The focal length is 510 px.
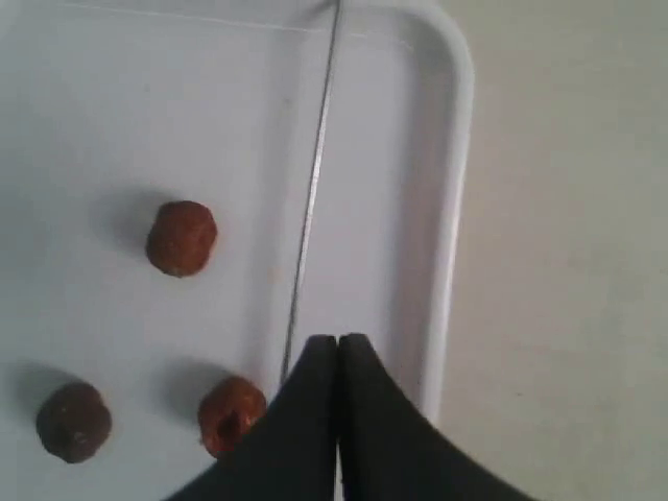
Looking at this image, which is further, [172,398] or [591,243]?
[172,398]

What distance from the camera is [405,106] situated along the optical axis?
180mm

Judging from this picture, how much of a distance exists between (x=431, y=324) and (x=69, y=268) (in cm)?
14.0

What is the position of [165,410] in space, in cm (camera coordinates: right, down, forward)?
(-6.6, 7.1, 20.5)

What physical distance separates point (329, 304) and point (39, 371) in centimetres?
12.2

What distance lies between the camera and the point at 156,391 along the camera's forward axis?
205mm

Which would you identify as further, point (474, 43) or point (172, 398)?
point (172, 398)

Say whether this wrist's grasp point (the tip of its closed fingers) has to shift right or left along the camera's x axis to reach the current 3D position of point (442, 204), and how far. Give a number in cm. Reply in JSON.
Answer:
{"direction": "right", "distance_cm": 3.6}

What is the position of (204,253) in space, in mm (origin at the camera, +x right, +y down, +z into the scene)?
(-45, 8, 182)

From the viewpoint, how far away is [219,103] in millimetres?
187

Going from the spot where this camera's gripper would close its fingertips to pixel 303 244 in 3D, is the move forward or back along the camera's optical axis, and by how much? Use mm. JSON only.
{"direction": "forward", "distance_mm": 69}

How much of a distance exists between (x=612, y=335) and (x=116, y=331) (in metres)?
0.18

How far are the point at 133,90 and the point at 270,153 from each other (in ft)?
0.18

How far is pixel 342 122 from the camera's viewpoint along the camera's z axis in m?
0.18

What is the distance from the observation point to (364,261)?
188mm

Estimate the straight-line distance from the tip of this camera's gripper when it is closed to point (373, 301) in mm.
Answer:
71

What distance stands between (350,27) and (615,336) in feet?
0.47

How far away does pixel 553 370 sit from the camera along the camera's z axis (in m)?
0.19

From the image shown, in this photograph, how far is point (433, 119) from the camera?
0.18 metres

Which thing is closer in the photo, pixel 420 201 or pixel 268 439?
pixel 268 439

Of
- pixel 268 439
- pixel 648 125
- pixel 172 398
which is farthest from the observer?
pixel 172 398

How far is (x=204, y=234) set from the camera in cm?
18.2

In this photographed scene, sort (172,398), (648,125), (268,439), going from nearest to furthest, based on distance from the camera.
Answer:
(268,439)
(648,125)
(172,398)

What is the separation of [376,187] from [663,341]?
0.11 meters

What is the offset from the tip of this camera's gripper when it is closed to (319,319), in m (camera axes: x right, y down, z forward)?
(-0.006, 0.000, 0.073)

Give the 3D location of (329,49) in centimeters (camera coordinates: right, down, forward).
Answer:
(-0.1, -6.3, 18.0)

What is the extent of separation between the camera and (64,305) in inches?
8.04
